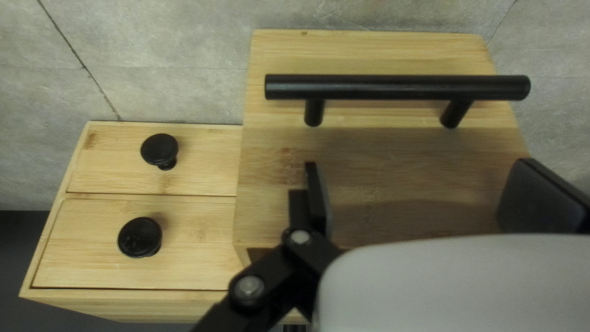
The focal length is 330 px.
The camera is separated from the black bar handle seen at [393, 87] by 6.0 inches.
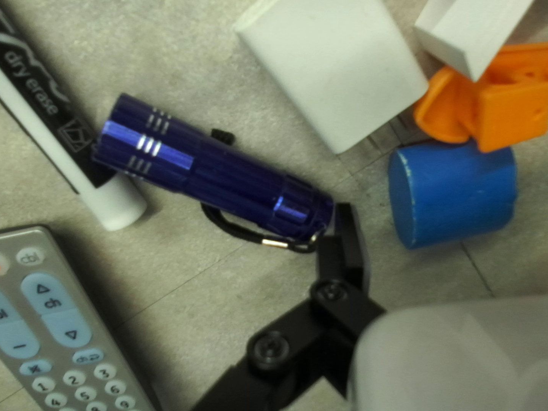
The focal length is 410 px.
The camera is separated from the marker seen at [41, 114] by 5.2 inches.
